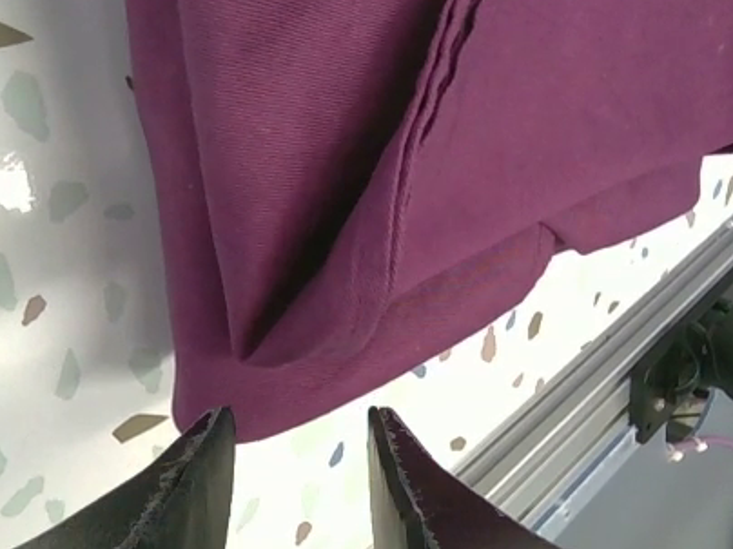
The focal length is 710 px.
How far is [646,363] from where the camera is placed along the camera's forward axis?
485 mm

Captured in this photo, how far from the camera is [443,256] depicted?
19.2cm

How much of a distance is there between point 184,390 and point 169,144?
0.205 ft

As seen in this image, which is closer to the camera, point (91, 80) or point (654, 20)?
point (91, 80)

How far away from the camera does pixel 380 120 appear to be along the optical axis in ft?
0.521

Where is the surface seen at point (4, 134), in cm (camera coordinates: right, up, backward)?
(-8.8, 3.4, -16.9)

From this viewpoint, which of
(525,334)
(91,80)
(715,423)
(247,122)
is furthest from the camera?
(715,423)

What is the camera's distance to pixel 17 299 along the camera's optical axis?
181 millimetres

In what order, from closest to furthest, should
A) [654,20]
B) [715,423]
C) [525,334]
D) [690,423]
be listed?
[654,20]
[525,334]
[690,423]
[715,423]

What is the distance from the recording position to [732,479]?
750 mm

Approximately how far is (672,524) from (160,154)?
635 mm

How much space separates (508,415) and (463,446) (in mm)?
39

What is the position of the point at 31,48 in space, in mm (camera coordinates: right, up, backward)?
(-81, 54, -168)

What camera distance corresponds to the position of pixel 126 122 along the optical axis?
0.621ft

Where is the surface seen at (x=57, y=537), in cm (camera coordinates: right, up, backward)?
(-3.7, -3.1, -8.1)

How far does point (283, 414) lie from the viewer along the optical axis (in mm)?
186

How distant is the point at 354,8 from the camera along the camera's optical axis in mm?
147

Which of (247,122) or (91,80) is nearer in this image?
(247,122)

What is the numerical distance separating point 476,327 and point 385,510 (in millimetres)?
124

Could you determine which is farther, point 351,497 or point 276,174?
point 351,497

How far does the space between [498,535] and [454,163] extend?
0.116m

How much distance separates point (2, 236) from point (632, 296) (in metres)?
0.382

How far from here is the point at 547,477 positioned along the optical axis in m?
0.437
